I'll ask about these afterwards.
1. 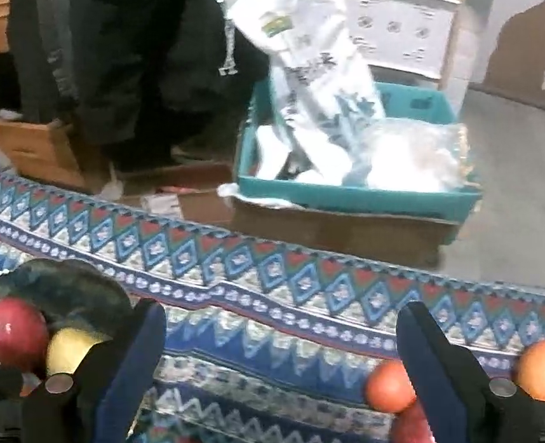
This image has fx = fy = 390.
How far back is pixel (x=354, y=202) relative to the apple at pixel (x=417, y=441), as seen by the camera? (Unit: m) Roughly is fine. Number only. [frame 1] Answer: 0.27
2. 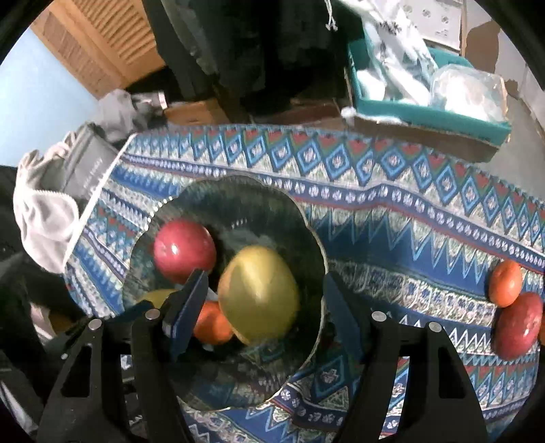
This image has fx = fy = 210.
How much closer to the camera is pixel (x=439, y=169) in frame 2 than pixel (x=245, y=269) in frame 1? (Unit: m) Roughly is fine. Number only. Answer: 0.22
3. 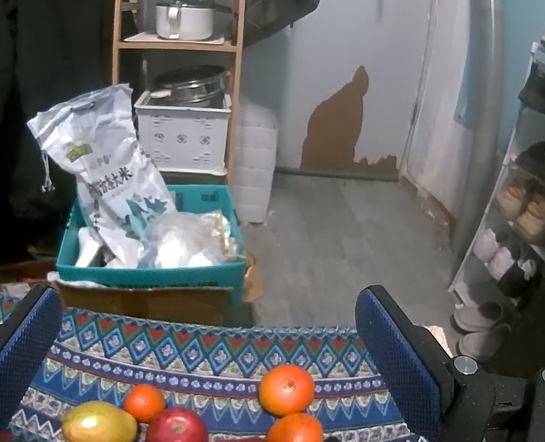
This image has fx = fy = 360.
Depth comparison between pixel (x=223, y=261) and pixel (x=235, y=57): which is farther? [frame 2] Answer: pixel (x=235, y=57)
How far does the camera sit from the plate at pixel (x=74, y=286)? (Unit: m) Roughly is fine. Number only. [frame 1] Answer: 0.35
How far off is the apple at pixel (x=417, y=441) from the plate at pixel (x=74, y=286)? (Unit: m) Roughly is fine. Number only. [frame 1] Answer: 0.34
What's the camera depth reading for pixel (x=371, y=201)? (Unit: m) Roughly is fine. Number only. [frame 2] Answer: 0.18
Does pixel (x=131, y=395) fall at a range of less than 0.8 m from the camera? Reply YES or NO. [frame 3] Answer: YES
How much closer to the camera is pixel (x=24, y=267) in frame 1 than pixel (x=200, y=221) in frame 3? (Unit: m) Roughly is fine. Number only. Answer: 0.25
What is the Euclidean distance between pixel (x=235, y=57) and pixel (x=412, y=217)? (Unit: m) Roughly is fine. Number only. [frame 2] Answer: 0.43
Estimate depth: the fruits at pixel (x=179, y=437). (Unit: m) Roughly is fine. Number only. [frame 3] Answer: 0.31
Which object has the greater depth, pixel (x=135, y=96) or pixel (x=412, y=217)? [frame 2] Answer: pixel (x=135, y=96)
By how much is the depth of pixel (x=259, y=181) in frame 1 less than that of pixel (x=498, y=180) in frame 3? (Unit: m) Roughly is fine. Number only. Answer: 0.44
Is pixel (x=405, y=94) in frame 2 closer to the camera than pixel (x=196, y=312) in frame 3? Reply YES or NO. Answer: YES
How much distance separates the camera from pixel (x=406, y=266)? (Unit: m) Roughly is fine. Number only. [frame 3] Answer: 1.30
